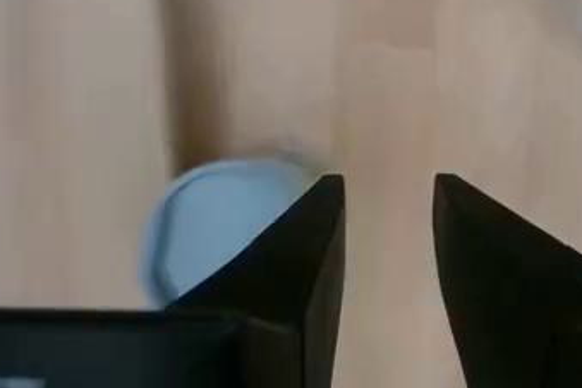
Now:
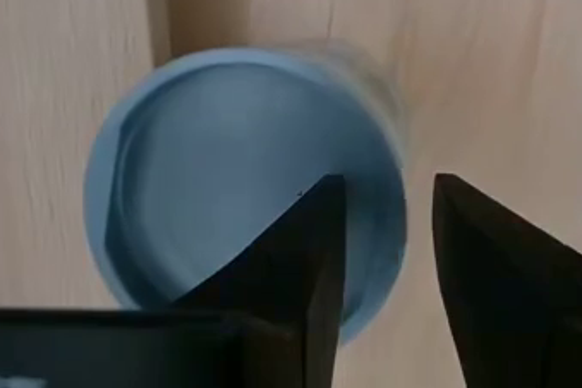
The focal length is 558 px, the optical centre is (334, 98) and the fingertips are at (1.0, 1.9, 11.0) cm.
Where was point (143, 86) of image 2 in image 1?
[171, 192]
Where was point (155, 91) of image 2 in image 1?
[178, 195]
